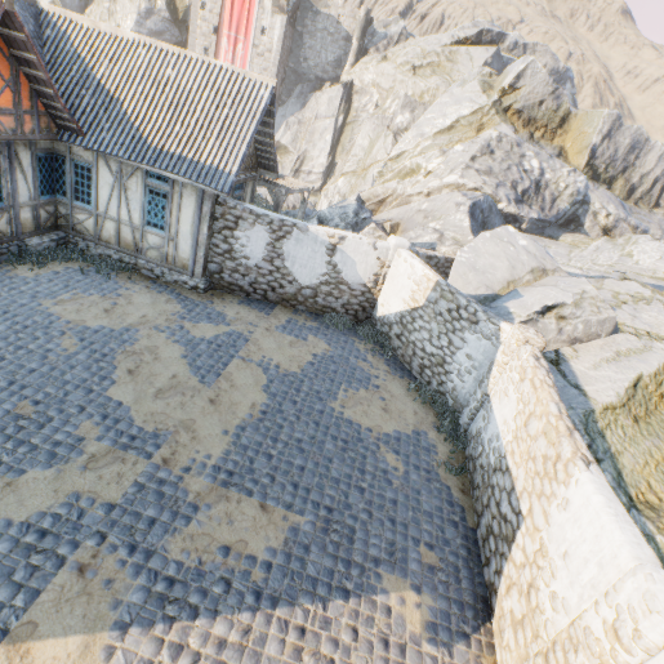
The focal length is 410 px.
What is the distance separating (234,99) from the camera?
12597 millimetres

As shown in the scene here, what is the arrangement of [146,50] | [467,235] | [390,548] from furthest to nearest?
[467,235] → [146,50] → [390,548]

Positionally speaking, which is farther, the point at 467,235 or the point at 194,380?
the point at 467,235

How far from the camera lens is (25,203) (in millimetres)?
12219

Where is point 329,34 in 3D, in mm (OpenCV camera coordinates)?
(-280, -28442, 41188)

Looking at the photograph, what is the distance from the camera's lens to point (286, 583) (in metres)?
6.19

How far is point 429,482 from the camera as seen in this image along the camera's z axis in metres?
9.02

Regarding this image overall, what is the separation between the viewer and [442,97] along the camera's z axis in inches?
1230

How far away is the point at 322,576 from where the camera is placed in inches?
254

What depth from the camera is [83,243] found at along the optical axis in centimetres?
1370

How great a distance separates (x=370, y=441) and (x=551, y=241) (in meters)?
17.9

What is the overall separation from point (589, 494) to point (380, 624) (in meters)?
3.59

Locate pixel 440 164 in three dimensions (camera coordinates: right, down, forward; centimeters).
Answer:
(586, -902, 2296)

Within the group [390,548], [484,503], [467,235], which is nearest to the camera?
[390,548]

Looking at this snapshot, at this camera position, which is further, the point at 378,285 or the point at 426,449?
the point at 378,285

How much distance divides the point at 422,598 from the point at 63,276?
40.8 ft

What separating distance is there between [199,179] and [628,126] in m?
28.5

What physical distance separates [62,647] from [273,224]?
1125 centimetres

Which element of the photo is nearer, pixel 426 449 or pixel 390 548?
pixel 390 548

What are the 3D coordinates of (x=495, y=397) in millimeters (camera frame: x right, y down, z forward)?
(3867, 1578, 9732)

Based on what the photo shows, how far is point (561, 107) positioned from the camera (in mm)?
28845

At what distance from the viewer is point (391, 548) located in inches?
286

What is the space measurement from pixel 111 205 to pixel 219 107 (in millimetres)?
4526
